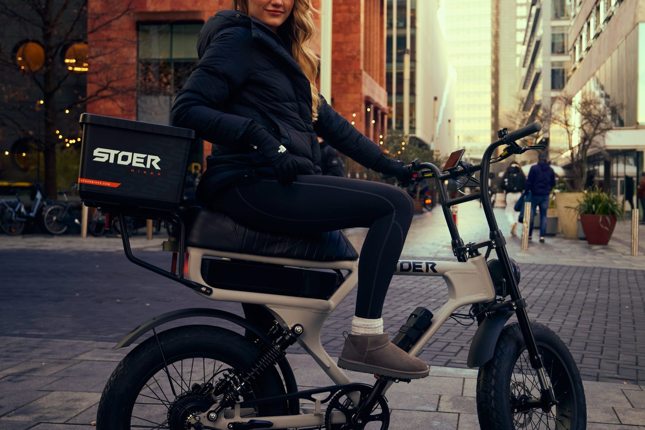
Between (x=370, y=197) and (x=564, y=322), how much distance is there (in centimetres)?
471

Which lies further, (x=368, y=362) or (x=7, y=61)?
(x=7, y=61)

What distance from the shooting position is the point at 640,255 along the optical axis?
14110 millimetres

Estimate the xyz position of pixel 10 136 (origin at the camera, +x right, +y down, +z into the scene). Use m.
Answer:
(-13.91, -3.54, 35.40)

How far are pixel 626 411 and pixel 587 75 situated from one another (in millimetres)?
42786

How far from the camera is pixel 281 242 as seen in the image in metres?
2.76

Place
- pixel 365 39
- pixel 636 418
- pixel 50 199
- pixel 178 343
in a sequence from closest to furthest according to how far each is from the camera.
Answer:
pixel 178 343 → pixel 636 418 → pixel 50 199 → pixel 365 39

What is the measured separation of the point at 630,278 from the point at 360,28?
133 feet

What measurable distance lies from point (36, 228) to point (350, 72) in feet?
107

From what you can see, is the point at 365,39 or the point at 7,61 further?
the point at 365,39

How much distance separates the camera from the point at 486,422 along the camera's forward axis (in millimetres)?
2839

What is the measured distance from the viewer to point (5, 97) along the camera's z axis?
31.2m

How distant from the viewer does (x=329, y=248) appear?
2.82m

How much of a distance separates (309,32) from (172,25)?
2992cm

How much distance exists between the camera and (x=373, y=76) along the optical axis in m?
59.7

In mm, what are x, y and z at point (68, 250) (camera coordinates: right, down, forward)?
(-4621, 648, 14409)

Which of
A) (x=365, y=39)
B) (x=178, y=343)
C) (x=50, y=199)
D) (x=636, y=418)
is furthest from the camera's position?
(x=365, y=39)

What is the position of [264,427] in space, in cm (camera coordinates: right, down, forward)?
(-20, 76, 277)

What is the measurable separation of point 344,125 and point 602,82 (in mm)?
37033

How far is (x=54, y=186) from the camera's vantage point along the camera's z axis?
21111 millimetres

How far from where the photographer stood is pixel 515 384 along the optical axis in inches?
116

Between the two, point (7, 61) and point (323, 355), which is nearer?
point (323, 355)

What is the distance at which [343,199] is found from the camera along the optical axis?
2732 millimetres
